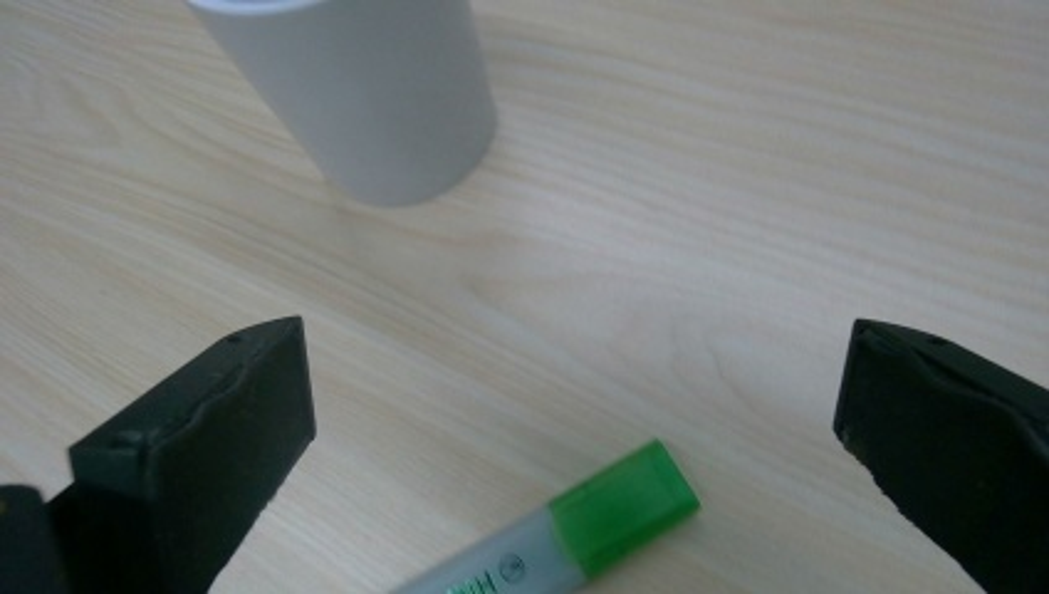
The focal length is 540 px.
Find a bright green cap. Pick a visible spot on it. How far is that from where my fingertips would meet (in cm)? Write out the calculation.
Where the fingertips would meet: pixel (566, 327), depth ~ 11.2 cm
Bright green cap: pixel (634, 498), depth ~ 15.7 cm
Ahead = object depth - fingertip depth = 15.7 - 11.2 = 4.5 cm
Right of the fingertips ~ 2.4 cm
Down from the fingertips ~ 5.3 cm
Straight-line distance = sqrt(ahead**2 + right**2 + down**2) = sqrt(4.5**2 + 2.4**2 + 5.3**2) = 7.4 cm
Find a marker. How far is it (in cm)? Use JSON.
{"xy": [552, 550], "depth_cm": 15.4}
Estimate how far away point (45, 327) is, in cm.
22.5
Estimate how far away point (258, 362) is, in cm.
7.2
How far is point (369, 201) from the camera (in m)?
0.22
